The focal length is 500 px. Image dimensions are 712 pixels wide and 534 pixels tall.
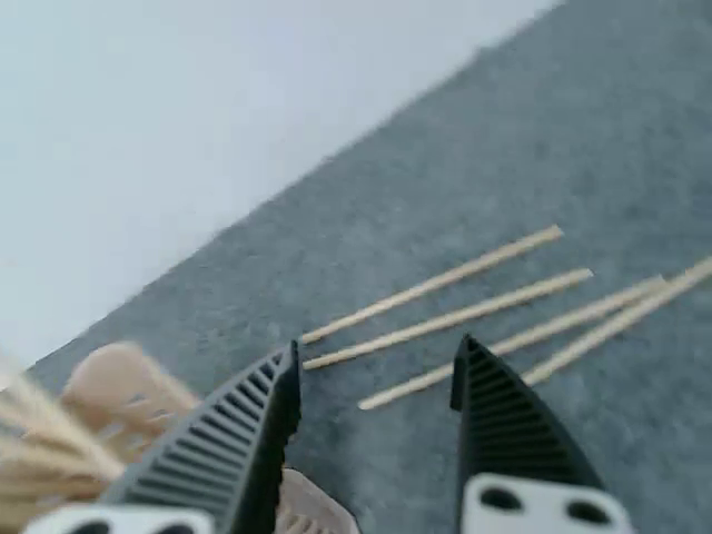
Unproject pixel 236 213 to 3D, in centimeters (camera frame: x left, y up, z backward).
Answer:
(10.6, 4.8, -45.2)

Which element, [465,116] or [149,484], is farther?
[465,116]

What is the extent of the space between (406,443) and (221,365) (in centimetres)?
15.3

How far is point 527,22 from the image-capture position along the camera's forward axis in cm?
50.6

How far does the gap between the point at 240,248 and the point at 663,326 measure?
0.32 meters

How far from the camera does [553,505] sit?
0.07m

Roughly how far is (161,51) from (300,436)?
0.28 meters

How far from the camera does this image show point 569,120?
0.41 metres

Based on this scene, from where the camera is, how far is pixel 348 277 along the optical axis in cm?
38.2

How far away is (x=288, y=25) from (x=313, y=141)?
9.8cm

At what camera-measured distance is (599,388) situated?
273 mm

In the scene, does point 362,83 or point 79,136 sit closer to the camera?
point 79,136

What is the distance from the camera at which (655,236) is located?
32.0 cm

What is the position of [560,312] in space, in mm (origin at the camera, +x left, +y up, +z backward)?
(-126, -28, -308)

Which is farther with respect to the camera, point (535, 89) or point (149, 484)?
point (535, 89)

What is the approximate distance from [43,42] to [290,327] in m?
0.25

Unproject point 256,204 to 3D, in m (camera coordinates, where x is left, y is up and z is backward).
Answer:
(0.089, 0.057, -0.457)

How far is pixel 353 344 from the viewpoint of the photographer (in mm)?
343

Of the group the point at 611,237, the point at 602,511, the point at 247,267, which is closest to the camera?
the point at 602,511

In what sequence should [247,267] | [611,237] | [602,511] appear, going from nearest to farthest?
[602,511]
[611,237]
[247,267]

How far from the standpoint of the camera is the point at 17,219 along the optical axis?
36.5cm

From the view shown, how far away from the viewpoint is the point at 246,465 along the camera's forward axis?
3.34 inches

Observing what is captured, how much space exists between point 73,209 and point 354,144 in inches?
9.58
